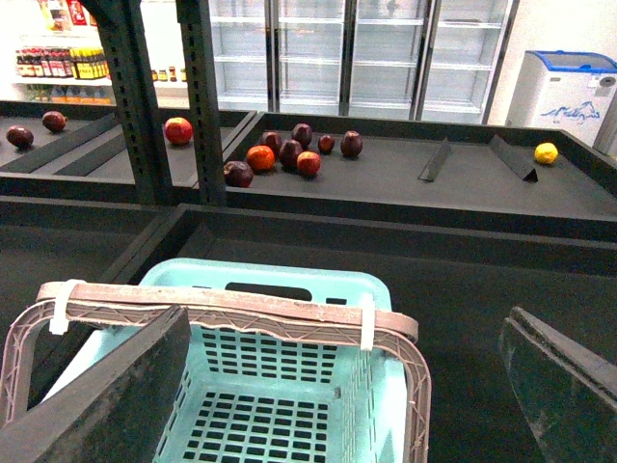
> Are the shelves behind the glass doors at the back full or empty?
The shelves behind the glass doors look empty.
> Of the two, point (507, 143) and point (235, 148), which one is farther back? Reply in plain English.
Point (507, 143) is farther.
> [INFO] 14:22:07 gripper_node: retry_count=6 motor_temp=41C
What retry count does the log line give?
6 retries
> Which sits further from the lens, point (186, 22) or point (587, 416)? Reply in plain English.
My answer is point (186, 22).
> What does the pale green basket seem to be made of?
It seems to be made of plastic.
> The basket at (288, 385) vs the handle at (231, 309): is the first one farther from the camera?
yep
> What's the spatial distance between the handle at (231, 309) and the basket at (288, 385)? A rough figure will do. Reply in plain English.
Close to 323 millimeters.
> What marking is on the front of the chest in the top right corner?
It has a blue drawing that looks like mountain peaks.
